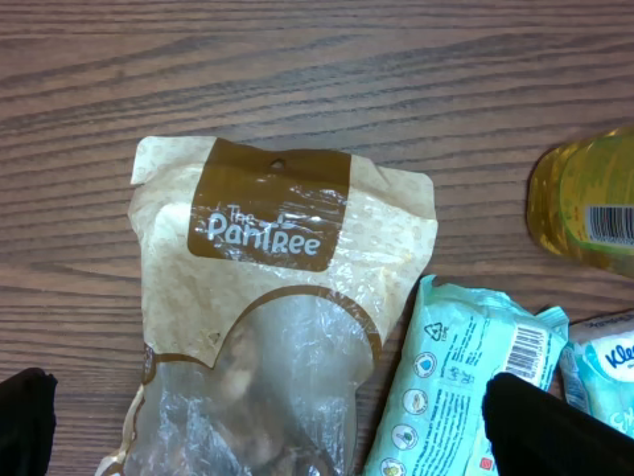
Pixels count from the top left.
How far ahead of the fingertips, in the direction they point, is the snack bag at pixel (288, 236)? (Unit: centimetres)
11.1cm
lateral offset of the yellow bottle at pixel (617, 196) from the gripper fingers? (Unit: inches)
5.1in right
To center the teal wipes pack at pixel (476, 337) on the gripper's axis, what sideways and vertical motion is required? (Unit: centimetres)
9.7cm right / 6.3cm down
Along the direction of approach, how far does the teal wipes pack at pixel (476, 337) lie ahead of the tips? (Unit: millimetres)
101mm
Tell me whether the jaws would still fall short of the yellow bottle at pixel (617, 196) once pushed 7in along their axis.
No
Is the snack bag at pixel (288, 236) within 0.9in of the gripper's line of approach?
Yes
